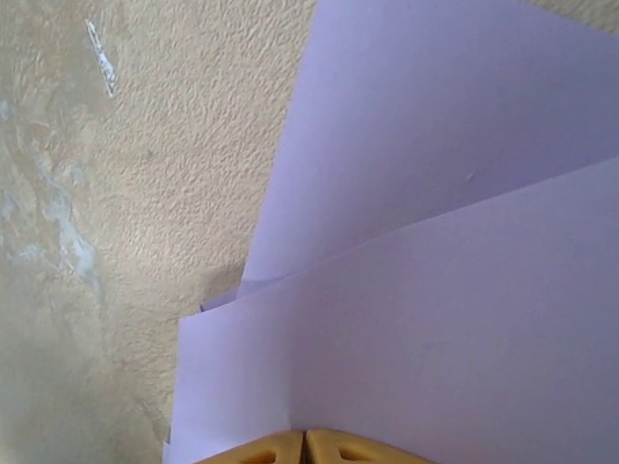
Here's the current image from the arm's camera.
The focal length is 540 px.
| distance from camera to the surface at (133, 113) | 9 centimetres. |
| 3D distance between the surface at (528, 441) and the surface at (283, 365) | 4 centimetres. |
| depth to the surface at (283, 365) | 9 centimetres. |
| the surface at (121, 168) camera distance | 10 centimetres. |
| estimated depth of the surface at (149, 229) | 10 centimetres. |
